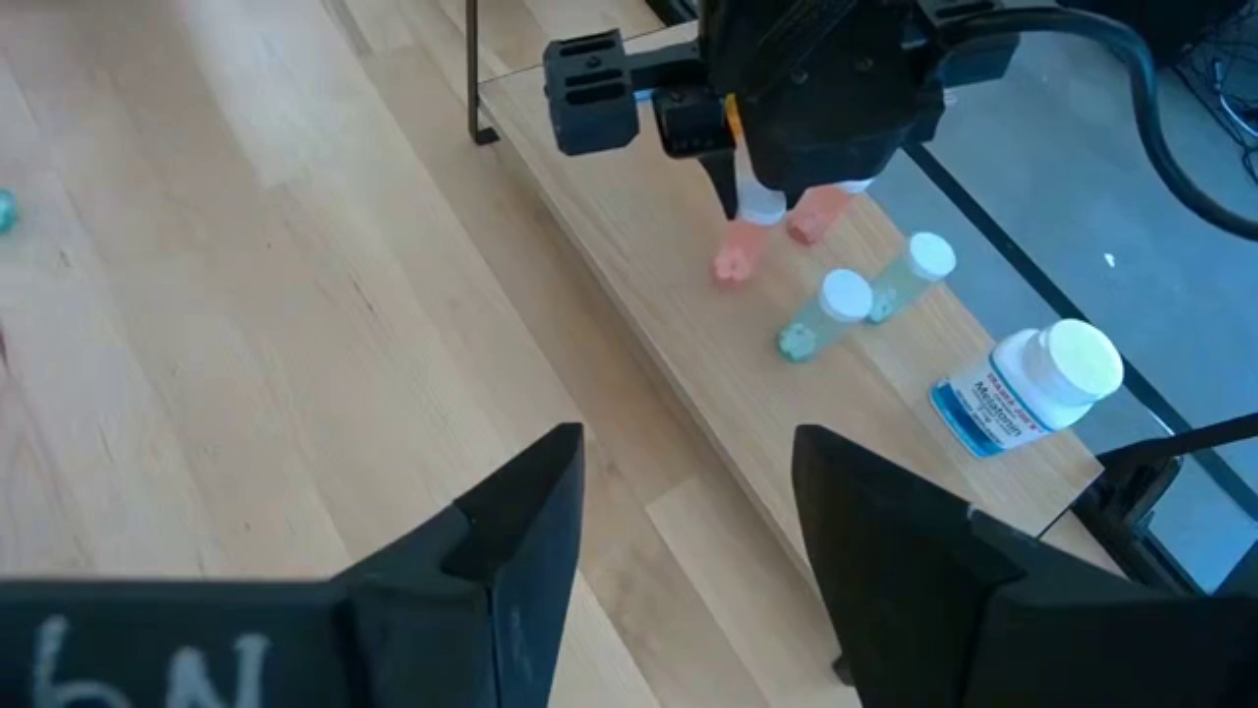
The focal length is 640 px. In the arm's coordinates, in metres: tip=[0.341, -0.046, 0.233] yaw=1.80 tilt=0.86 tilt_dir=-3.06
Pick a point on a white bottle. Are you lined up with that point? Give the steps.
White bottle: pixel (1015, 396)
Going straight down, the gripper lands at: (569, 609)
Gap right in the image ≈ 0.208 m
Gap up in the image ≈ 0.092 m
Image right, in the arm's axes = (cos(yaw), sin(yaw)) = (cos(1.80), sin(1.80)) = (-0.227, 0.974)
Image up, in the arm's axes = (-sin(yaw), cos(yaw)) = (-0.974, -0.227)
Move = gap right × image right + gap up × image up = 0.208 × (-0.227, 0.974) + 0.092 × (-0.974, -0.227) = (-0.137, 0.182) m
New position = tip + move = (0.341, -0.046) + (-0.137, 0.182) = (0.204, 0.136) m
Length of the move = √((-0.137)² + 0.182²) = 0.228 m
Lined up (within 0.02 m)? 0.228 ≥ 0.02, so no
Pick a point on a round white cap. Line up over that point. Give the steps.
Round white cap: pixel (846, 295)
Going straight down, the gripper lands at: (569, 609)
Gap right in the image ≈ 0.119 m
Gap up in the image ≈ 0.133 m
Image right, in the arm's axes = (cos(yaw), sin(yaw)) = (cos(1.80), sin(1.80)) = (-0.227, 0.974)
Image up, in the arm's axes = (-sin(yaw), cos(yaw)) = (-0.974, -0.227)
Move = gap right × image right + gap up × image up = 0.119 × (-0.227, 0.974) + 0.133 × (-0.974, -0.227) = (-0.157, 0.086) m
New position = tip + move = (0.341, -0.046) + (-0.157, 0.086) = (0.184, 0.040) m
Length of the move = √((-0.157)² + 0.086²) = 0.179 m
Lined up before moving (within 0.02 m)? 0.179 ≥ 0.02, so no
